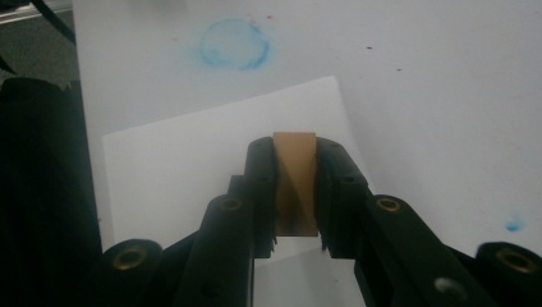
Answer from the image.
Q1. Between the small tan block located at (294, 186) and the spot at pixel (317, 117), what's the distance in millimetres? Leave out the unit.
A1. 92

Q2. Estimate how far from the lens the small tan block located at (294, 186) is. I need it in millimetres. Leave out the unit.
A2. 97

Q3. Is the distance from the camera to the spot at pixel (317, 117) smaller than the distance from the camera to the spot at pixel (483, 285)?
A3. no

Q4. At what distance from the camera does the spot at pixel (354, 147) appear in millimetres? Leave out the unit.
A4. 173

